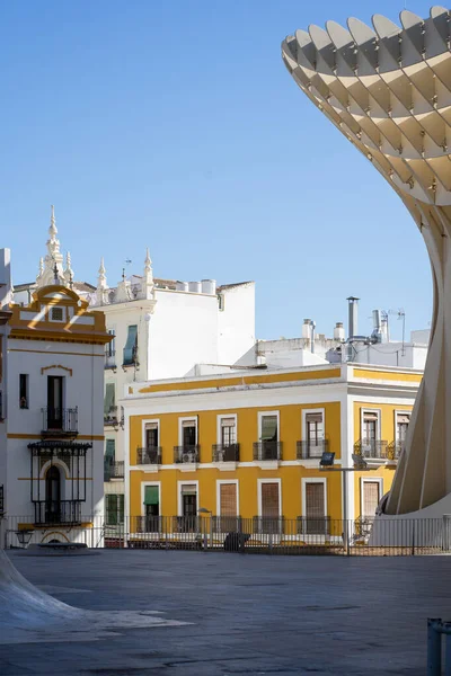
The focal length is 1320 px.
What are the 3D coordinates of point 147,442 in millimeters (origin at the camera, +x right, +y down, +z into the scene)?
(-3698, 4922, 62250)

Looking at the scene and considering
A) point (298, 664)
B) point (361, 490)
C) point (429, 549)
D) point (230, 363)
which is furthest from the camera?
point (230, 363)

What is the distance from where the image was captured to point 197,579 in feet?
69.7

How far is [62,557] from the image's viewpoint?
32062 millimetres

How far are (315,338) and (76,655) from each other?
66.8m

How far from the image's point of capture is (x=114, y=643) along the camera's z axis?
469 inches

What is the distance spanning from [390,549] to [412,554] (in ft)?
4.66

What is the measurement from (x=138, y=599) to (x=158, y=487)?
44581mm

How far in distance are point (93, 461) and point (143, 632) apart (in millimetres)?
37290

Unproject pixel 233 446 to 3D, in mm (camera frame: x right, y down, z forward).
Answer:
(373, 4795, 58125)

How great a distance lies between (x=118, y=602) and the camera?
1636 cm

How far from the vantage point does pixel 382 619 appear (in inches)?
566

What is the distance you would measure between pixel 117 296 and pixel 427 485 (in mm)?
36626

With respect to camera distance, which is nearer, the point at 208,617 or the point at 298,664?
the point at 298,664

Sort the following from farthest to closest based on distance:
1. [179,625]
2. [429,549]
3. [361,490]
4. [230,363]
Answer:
1. [230,363]
2. [361,490]
3. [429,549]
4. [179,625]

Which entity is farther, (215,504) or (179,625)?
(215,504)

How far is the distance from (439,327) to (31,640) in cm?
2603

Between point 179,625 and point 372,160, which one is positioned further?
point 372,160

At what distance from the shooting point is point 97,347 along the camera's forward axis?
167 ft

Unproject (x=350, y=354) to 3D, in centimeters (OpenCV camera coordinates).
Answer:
(658, 86, 6969)

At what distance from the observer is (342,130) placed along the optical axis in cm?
3712

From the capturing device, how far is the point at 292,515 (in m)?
55.3

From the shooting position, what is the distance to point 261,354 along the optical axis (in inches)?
2886
